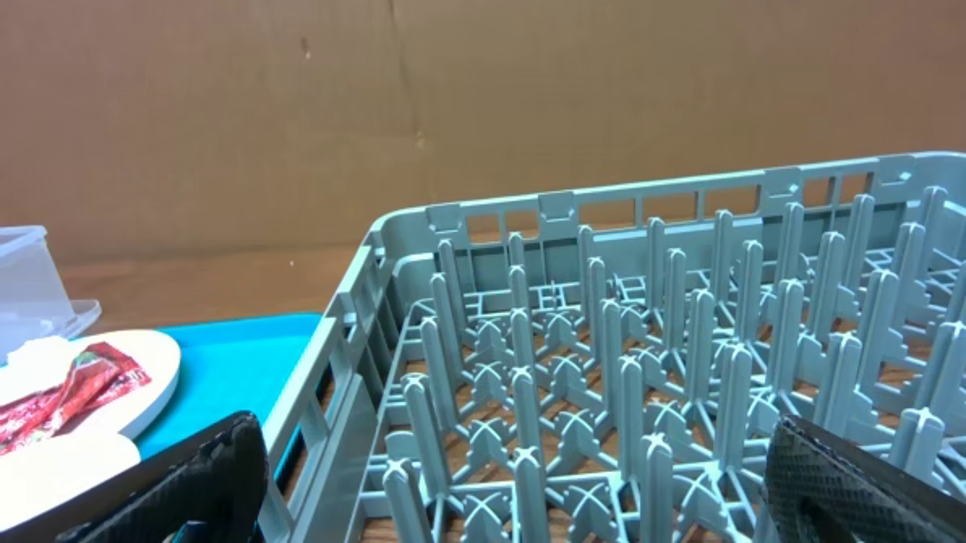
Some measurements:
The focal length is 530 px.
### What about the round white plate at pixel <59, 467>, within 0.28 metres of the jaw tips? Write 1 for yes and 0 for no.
0

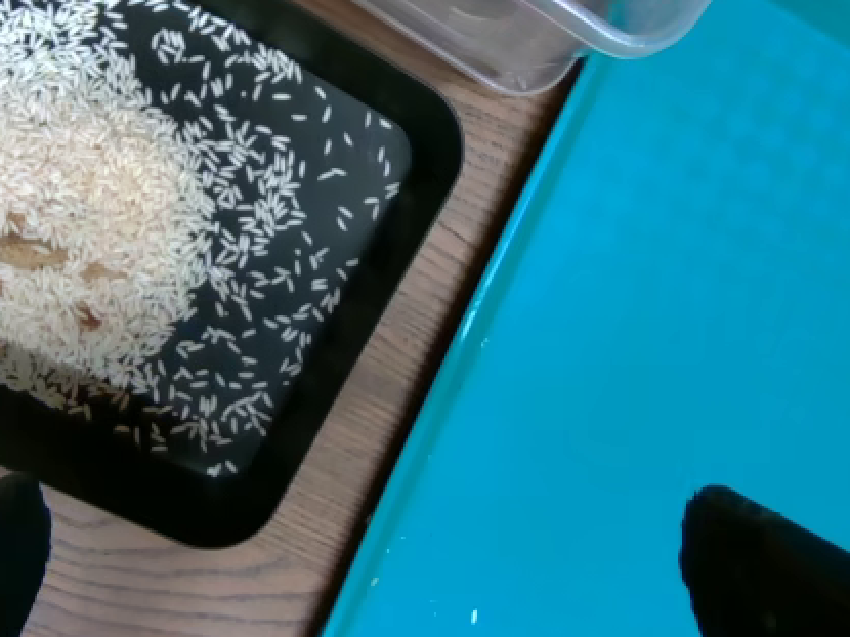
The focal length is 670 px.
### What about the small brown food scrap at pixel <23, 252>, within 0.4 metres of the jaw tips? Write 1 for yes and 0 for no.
1

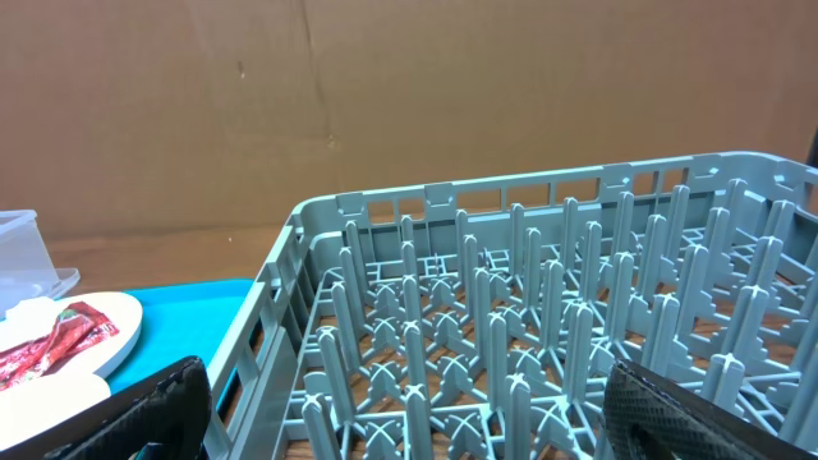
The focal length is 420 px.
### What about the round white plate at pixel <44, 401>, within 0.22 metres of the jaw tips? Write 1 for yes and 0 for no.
0

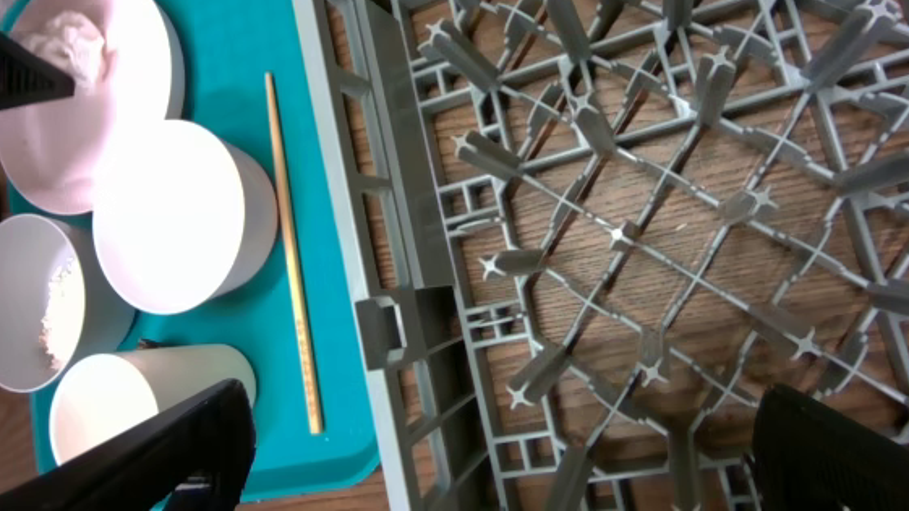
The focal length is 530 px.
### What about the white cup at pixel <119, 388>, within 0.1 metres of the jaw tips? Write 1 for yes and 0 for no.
0

